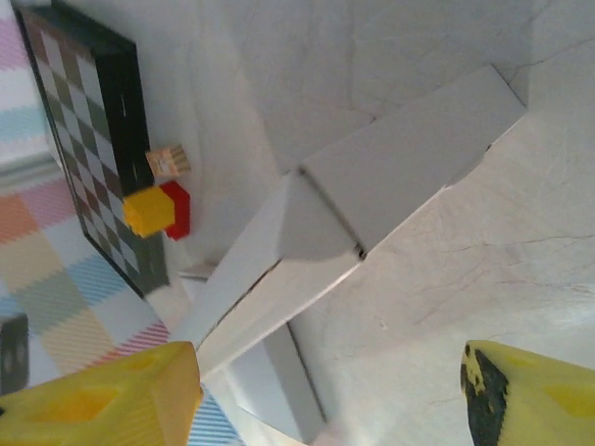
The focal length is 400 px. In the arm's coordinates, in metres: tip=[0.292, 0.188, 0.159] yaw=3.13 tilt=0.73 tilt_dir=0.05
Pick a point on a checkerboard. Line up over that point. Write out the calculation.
Checkerboard: pixel (85, 65)
Going straight down, the gripper lands at: (533, 171)
Error right in the image: about -0.392 m
Error up in the image: about 0.019 m
Image right, in the arm's axes = (cos(yaw), sin(yaw)) = (cos(3.13), sin(3.13)) = (-1.000, 0.012)
Image up, in the arm's axes = (-sin(yaw), cos(yaw)) = (-0.012, -1.000)
Move = error right * image right + error up * image up = -0.392 * (-1.000, 0.012) + 0.019 * (-0.012, -1.000) = (0.392, -0.024) m
New position = tip + move = (0.292, 0.188) + (0.392, -0.024) = (0.684, 0.164) m
Distance to move = sqrt(0.392^2 + (-0.024)^2) = 0.393 m
Lined up before moving (within 0.02 m)? 0.393 >= 0.02, so no
